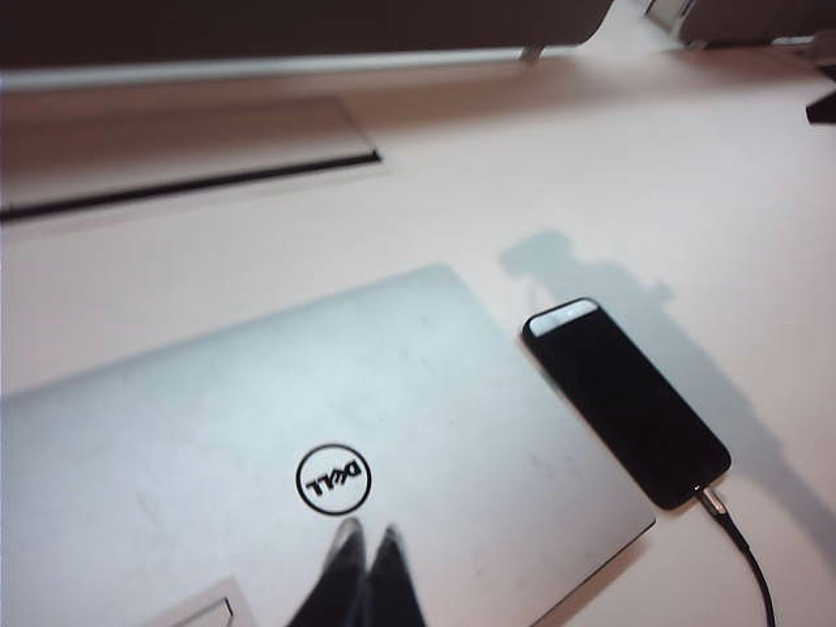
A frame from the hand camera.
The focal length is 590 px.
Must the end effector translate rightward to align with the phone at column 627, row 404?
Yes.
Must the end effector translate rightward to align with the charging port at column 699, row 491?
Yes.
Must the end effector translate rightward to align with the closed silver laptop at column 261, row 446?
No.
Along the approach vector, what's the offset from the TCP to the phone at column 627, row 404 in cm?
Approximately 27.1 centimeters.
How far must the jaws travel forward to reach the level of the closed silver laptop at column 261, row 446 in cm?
Approximately 17.8 centimeters.
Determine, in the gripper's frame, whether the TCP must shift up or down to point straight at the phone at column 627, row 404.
Down.
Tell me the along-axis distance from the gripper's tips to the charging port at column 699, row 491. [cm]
Approximately 22.8 centimeters.
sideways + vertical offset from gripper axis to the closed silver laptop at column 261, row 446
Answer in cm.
8.2 centimeters to the left, then 13.5 centimeters down.
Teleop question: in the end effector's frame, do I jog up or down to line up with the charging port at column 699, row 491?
Down.
